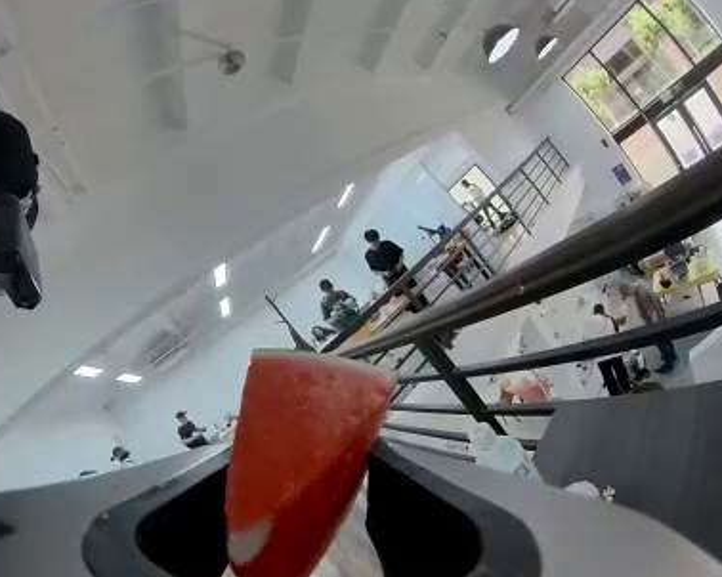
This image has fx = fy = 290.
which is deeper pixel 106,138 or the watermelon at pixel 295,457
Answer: pixel 106,138
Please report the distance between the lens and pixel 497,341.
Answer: 9.6 feet
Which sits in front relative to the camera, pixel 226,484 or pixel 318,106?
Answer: pixel 226,484
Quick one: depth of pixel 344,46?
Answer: 10.1 feet
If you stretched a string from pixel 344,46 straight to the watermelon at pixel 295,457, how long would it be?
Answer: 14.0 feet
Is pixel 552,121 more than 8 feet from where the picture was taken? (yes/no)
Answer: yes
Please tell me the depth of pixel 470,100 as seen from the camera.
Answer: 16.3 feet
